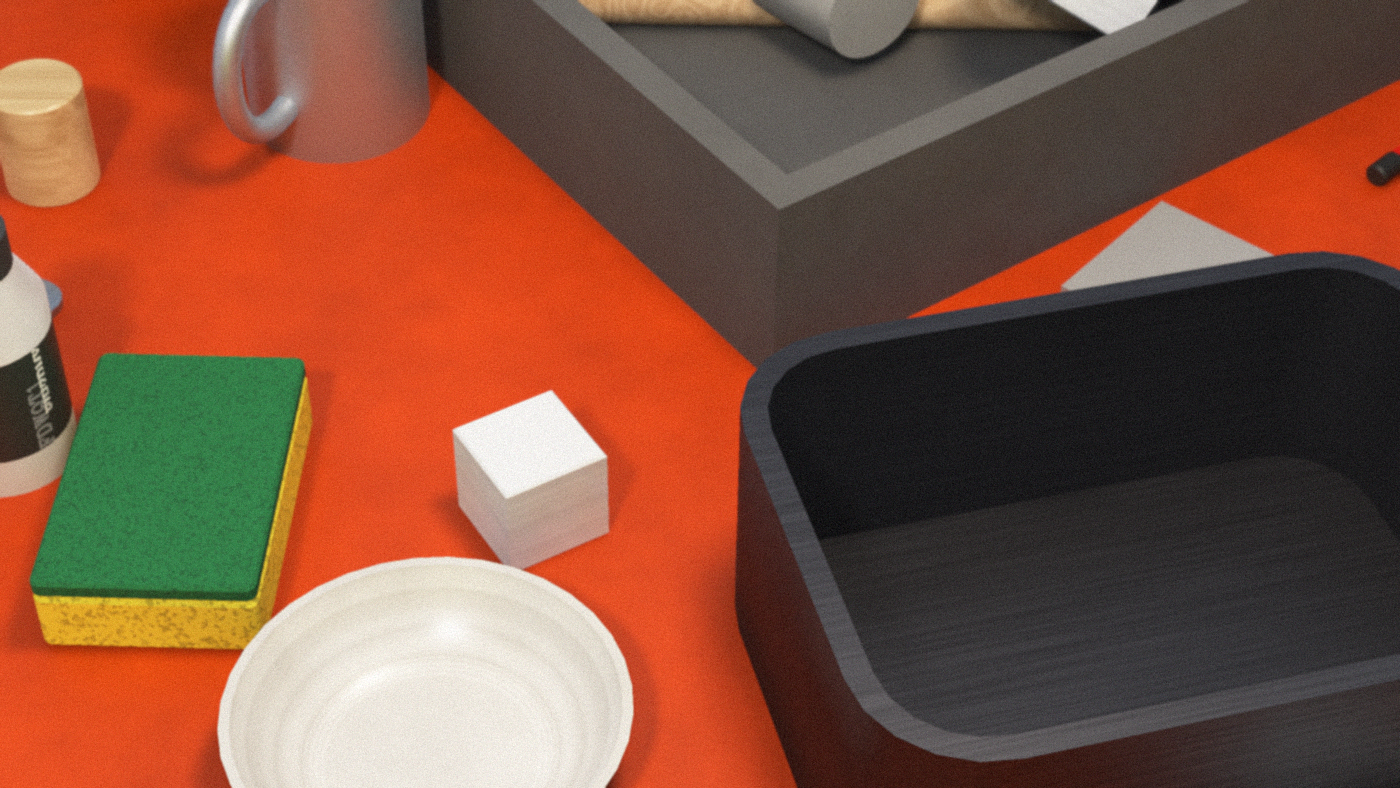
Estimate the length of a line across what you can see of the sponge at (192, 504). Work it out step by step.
True span ≈ 7.1 cm
Endpoints: (62, 477), (289, 525)
Span in pixels = sqrt((289 - 62)^2 + (525 - 477)^2) = 232 px
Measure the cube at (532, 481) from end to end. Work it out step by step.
True span ≈ 4.8 cm
Endpoints: (502, 410), (563, 551)
Span in pixels = sqrt((563 - 502)^2 + (551 - 410)^2) = 154 px
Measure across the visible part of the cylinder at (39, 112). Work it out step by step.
True span ≈ 5.3 cm
Endpoints: (29, 60), (58, 205)
Span in pixels = sqrt((58 - 29)^2 + (205 - 60)^2) = 148 px
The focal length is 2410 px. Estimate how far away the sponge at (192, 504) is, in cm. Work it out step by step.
Distance = focal length * true span / span in pixels = 2410 * 7.1 / 232 = 73.8 cm
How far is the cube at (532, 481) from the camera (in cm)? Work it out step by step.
Distance = focal length * true span / span in pixels = 2410 * 4.8 / 154 = 75.1 cm
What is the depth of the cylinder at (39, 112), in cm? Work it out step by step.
Distance = focal length * true span / span in pixels = 2410 * 5.3 / 148 = 86.3 cm
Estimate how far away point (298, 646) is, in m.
0.707
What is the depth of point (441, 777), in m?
0.690
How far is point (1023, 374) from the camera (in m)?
0.736
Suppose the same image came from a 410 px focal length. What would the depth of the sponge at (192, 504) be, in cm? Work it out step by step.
Distance = focal length * true span / span in pixels = 410 * 7.1 / 232 = 12.5 cm
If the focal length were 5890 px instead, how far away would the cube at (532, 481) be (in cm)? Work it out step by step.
Distance = focal length * true span / span in pixels = 5890 * 4.8 / 154 = 183.6 cm
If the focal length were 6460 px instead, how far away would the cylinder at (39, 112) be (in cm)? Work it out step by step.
Distance = focal length * true span / span in pixels = 6460 * 5.3 / 148 = 231.3 cm
